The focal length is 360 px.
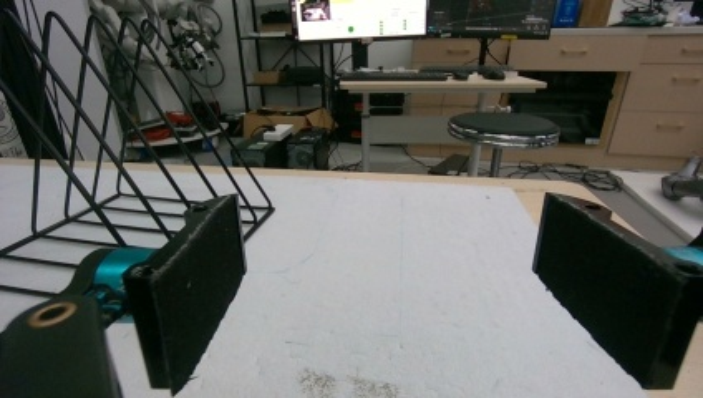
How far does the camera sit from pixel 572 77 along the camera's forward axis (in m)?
2.273

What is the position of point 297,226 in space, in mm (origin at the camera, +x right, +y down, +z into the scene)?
(-51, 26, 339)

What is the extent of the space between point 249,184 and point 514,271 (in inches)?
11.98

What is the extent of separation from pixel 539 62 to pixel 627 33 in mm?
469

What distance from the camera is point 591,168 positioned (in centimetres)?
241.6

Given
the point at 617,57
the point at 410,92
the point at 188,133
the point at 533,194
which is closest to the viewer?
the point at 533,194

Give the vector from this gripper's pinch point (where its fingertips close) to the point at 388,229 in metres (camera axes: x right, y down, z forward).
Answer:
(0.025, 0.023, 0.222)

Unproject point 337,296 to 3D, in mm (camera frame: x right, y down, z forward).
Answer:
(-10, 68, 249)

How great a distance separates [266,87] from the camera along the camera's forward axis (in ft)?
11.003

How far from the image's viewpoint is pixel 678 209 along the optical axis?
1.712 meters

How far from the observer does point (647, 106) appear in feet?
7.234

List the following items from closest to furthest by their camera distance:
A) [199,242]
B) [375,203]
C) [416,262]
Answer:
1. [199,242]
2. [416,262]
3. [375,203]

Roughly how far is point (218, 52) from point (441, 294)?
3.584 m

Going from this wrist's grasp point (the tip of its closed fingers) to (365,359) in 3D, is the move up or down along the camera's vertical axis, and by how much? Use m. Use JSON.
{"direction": "down", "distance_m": 0.083}

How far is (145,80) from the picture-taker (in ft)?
8.938

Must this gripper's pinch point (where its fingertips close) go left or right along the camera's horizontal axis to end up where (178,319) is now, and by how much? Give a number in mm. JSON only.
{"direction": "left", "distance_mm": 41}

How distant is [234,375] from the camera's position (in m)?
0.191

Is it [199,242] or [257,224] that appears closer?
[199,242]

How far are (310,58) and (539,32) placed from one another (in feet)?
6.912

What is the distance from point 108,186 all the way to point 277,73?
111.71 inches

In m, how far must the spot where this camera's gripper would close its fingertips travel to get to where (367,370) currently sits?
0.118

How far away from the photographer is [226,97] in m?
3.430

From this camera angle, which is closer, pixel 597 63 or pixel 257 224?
pixel 257 224

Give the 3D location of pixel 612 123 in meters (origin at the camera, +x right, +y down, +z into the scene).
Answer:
(1.670, -0.478, 2.290)

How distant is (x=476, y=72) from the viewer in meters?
1.626

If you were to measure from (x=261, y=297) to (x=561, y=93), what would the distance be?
2.617 meters
